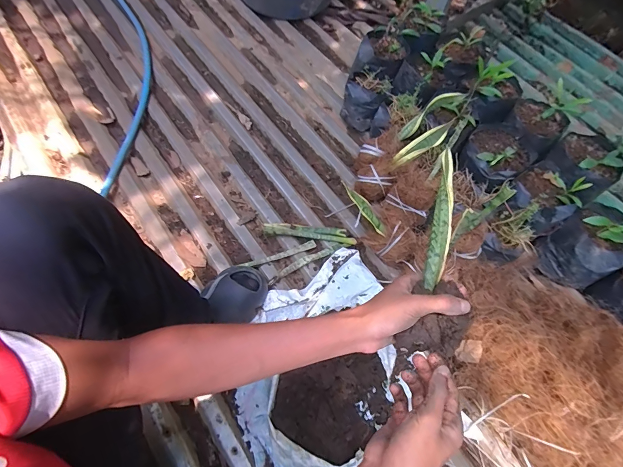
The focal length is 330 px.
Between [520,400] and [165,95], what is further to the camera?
[165,95]

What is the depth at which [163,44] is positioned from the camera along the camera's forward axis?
111.4cm

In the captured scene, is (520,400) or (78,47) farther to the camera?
(78,47)

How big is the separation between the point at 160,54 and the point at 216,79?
22.0 cm

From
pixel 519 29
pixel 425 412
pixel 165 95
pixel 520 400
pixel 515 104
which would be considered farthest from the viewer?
pixel 519 29

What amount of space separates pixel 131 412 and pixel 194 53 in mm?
1075

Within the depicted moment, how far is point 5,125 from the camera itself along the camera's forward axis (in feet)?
2.849

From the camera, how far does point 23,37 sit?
3.428 ft

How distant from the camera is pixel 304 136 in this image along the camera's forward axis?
0.966 meters

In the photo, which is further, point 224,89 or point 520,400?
point 224,89

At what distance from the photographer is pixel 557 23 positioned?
1282 millimetres

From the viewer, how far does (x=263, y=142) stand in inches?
38.24

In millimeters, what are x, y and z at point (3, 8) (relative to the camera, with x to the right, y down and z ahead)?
(-1023, -747, 1107)

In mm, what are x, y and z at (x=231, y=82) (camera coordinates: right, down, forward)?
(-249, -469, 1033)

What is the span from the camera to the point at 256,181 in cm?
90.8

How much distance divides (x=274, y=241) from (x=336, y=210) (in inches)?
7.17

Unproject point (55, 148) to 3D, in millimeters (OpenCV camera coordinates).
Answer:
(-691, -230, 901)

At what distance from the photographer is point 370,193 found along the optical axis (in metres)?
0.835

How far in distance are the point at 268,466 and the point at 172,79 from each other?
1.050m

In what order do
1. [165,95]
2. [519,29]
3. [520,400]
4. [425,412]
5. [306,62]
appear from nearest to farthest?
[425,412] → [520,400] → [165,95] → [306,62] → [519,29]

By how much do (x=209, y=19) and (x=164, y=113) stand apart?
431 millimetres

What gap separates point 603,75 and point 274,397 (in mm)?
1484

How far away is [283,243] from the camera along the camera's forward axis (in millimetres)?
812
